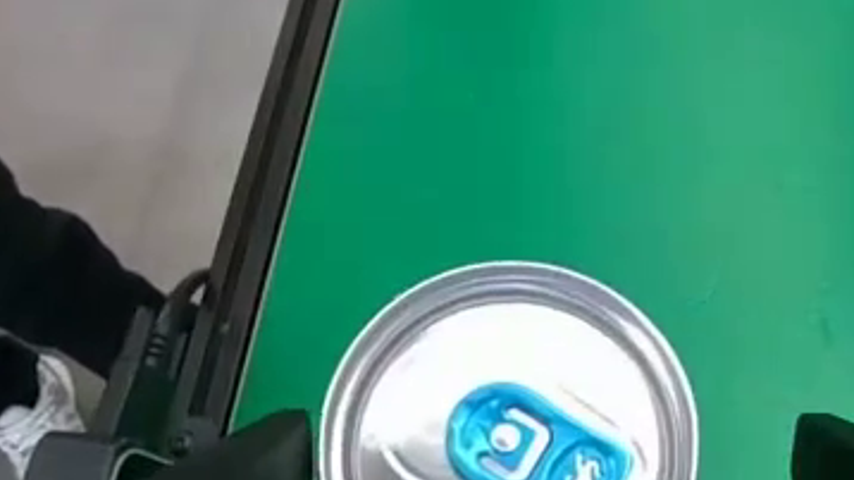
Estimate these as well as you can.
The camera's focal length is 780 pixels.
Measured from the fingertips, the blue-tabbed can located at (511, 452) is 0.011 m away.
